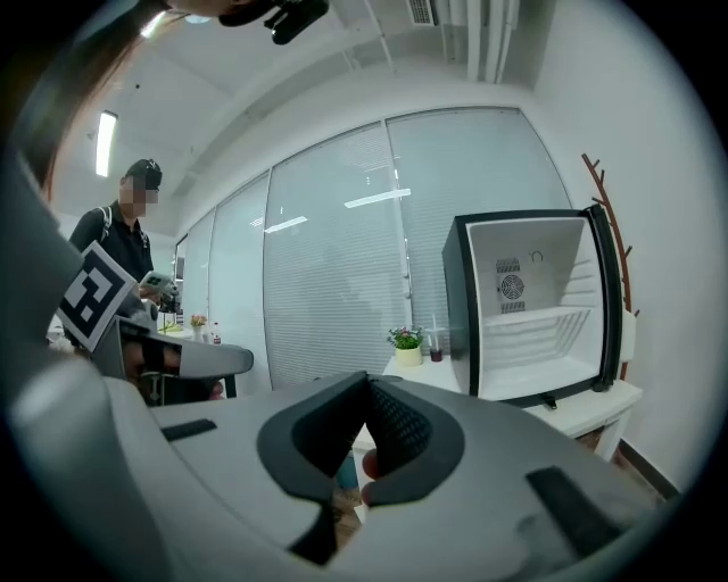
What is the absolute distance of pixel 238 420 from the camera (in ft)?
0.131

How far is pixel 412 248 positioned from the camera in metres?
0.889

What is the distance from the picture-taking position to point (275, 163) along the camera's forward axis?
1326 mm

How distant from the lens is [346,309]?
3.300 ft

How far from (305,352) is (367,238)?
0.858 m

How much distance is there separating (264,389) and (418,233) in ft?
5.495

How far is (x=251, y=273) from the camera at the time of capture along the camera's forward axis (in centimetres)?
132.8

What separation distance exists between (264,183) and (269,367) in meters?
1.684

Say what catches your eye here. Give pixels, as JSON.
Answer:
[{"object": "fridge", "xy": [534, 306]}]

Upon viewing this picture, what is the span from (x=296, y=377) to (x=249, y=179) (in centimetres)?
200.8

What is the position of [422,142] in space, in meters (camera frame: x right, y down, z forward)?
(0.370, -0.943, 0.888)

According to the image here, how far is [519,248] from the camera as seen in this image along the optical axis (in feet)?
1.532

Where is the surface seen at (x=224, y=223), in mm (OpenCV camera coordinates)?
(-1654, -755, 1610)

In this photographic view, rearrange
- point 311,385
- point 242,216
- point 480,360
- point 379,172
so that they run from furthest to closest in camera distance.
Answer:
1. point 242,216
2. point 379,172
3. point 480,360
4. point 311,385

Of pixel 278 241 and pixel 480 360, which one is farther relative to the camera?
pixel 278 241

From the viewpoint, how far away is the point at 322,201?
1.109 meters

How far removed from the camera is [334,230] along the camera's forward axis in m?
1.058

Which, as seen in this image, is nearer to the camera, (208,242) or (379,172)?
(379,172)
